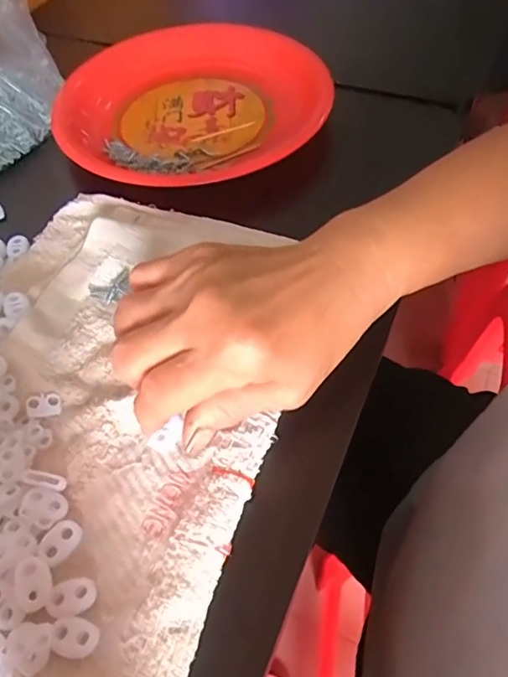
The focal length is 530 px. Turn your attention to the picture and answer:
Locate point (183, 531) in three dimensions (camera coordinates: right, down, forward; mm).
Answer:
(-33, 91, 250)

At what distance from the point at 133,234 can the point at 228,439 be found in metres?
0.165

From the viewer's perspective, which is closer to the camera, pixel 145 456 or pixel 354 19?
pixel 145 456

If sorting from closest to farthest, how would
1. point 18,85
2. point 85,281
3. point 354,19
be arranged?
point 85,281 < point 18,85 < point 354,19

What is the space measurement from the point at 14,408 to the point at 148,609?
5.11 inches

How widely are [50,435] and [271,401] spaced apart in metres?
0.129

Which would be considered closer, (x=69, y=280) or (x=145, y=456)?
(x=145, y=456)

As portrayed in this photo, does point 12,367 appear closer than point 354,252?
No

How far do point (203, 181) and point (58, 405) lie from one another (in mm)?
188

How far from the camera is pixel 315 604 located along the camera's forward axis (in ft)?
2.976

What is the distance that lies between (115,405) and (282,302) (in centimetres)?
11.8

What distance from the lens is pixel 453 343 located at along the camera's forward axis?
834mm

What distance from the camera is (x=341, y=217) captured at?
276 millimetres

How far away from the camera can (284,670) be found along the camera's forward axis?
0.858 metres

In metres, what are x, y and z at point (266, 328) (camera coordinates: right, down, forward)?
(0.005, -0.004, 0.224)

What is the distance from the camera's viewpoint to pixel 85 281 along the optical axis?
0.344 metres

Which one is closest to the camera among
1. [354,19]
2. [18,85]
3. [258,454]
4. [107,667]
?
[107,667]

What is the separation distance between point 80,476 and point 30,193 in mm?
267

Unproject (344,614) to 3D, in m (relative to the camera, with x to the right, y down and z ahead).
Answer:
(0.150, 0.460, 0.883)

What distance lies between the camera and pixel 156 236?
361mm

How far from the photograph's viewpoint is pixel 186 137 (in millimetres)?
445

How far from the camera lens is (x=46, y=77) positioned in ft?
1.561

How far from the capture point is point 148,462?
278 millimetres
